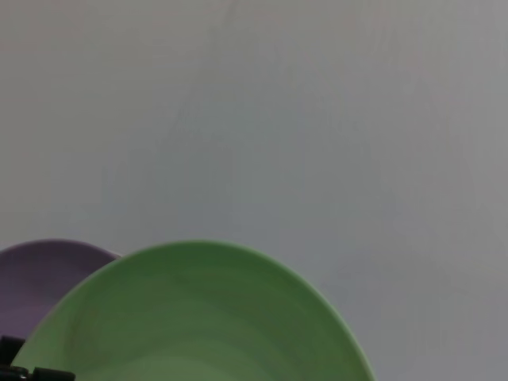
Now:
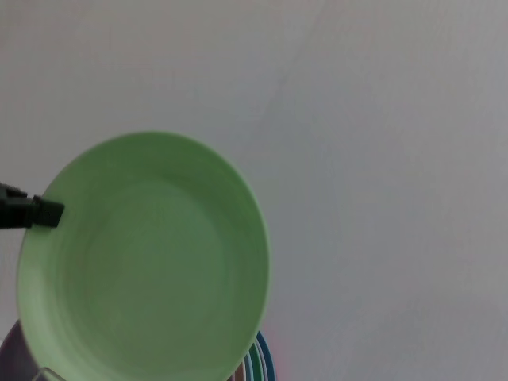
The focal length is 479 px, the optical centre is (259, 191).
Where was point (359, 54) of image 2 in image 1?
[291, 11]
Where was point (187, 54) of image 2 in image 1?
[109, 12]
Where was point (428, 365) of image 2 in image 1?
[364, 321]
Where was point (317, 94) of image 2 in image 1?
[250, 54]
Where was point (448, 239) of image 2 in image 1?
[382, 198]
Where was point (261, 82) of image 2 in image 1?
[191, 42]
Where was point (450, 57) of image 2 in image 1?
[381, 14]
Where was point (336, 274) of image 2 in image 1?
[275, 238]
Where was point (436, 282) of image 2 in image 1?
[371, 240]
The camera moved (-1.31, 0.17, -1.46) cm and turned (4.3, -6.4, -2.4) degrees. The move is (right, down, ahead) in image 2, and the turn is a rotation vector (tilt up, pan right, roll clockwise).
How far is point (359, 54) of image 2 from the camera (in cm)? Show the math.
Same point in image 1: (291, 11)
Lens distortion: small
Without the rotation = (291, 11) rotated by (-4.3, 6.4, 2.4) degrees = (351, 51)
Parallax in x = 351 - 359 = -8 px, too small to triangulate
Depth ≈ 68.5 cm
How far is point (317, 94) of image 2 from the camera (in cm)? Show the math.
Same point in image 1: (250, 54)
Lens distortion: small
Without the rotation = (250, 54) rotated by (-4.3, 6.4, 2.4) degrees = (308, 92)
Parallax in x = 308 - 317 = -9 px, too small to triangulate
Depth ≈ 67.7 cm
